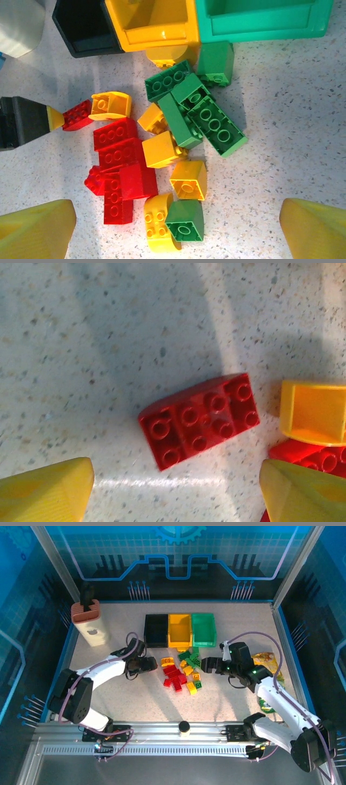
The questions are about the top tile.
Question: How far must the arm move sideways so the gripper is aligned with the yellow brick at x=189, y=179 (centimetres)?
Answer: I'd say 1.4 centimetres to the right.

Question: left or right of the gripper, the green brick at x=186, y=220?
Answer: Pretty sure it's right.

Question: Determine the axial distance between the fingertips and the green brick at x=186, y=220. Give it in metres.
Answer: Looks like 0.080 metres.

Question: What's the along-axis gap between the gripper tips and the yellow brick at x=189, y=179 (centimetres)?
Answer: 10.3 centimetres in the pointing direction.

